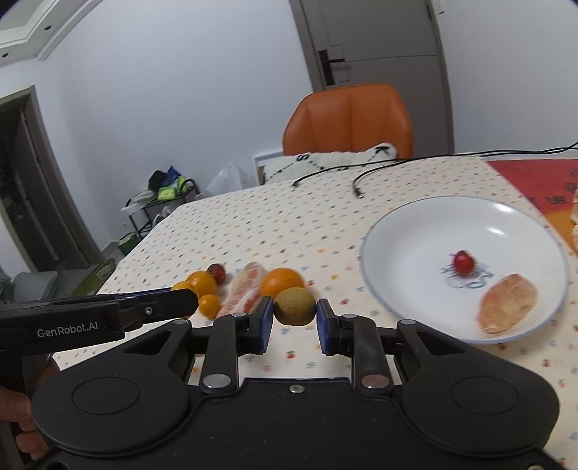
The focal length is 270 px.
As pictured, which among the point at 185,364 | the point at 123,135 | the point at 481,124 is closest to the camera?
the point at 185,364

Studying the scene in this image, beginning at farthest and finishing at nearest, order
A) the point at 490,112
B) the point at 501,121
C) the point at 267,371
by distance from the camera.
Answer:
the point at 490,112 > the point at 501,121 > the point at 267,371

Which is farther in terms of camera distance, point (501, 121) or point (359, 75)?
point (359, 75)

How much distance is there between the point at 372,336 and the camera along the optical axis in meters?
0.081

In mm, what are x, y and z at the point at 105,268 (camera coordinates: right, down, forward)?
(-1900, 296, 2175)

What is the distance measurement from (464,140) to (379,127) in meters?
0.957

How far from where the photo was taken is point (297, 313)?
0.126 metres

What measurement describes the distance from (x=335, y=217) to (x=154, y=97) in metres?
1.901

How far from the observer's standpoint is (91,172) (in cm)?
195.5

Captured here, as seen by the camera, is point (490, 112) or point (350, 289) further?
point (490, 112)

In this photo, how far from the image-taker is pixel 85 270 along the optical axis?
2.271m

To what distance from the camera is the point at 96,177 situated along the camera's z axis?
6.511ft

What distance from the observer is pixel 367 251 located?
245mm

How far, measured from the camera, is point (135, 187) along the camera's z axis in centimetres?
200.5

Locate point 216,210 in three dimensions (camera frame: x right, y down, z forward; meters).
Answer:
(-0.166, -0.057, 0.534)

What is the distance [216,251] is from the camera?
1.278 ft

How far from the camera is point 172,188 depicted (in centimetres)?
177.1

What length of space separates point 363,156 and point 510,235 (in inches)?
24.73

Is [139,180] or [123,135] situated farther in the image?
[139,180]

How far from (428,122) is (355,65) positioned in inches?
23.41

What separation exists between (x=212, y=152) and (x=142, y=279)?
1.611 meters

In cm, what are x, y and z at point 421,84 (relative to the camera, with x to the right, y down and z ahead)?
(77.4, -96.7, 135.9)

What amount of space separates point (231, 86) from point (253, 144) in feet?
1.417
